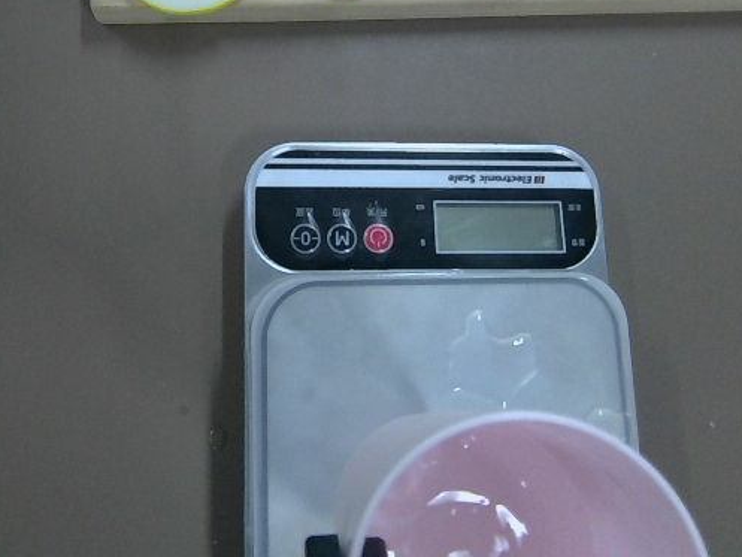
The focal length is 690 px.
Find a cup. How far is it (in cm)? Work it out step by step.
Pixel: (518, 498)
Edges: (342, 484), (668, 484)
Size in pixels = 668 − 342 = 326 px
Real size ≈ 9.4 cm
Distance from the camera = focal length × real size / size in pixels = 690 × 9.4 / 326 = 19.9 cm
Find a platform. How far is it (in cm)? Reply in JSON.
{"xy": [496, 356], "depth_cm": 25.8}
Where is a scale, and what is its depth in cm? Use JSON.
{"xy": [414, 335], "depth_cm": 25.6}
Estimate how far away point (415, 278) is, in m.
0.260
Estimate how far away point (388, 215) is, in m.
0.277
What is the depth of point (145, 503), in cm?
27.0
